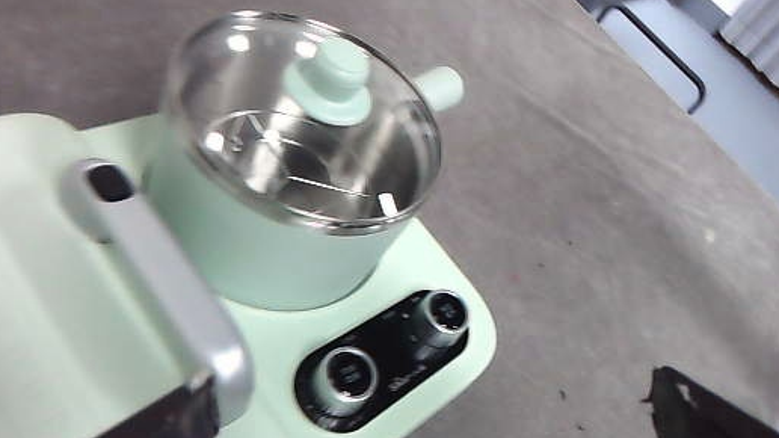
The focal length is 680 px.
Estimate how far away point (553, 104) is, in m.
0.78
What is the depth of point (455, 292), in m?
0.45
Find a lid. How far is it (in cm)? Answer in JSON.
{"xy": [301, 120], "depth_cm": 38.6}
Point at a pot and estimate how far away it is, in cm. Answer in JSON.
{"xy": [249, 240], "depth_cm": 35.1}
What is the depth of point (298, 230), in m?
0.34
